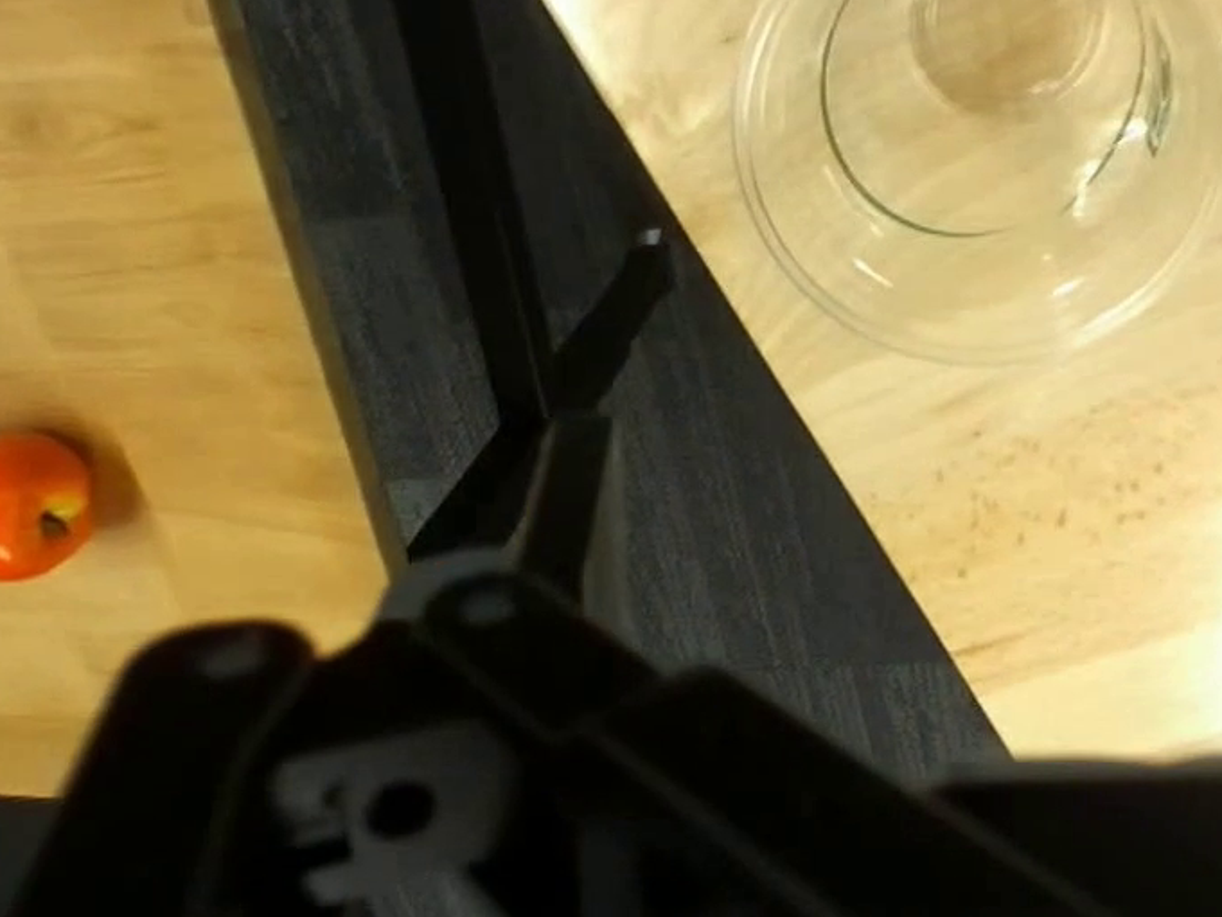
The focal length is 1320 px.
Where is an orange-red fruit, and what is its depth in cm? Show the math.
Position in the image: (6, 509)
Edge pixels: (0, 430), (0, 583)
Size in pixels = 583 - 430 = 153 px
True size ≈ 7.6 cm
Distance = focal length · true size / size in pixels = 1320 · 7.6 / 153 = 65.6 cm
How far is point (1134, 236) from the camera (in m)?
0.366
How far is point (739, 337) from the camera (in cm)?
139.8
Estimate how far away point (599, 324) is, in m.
1.196
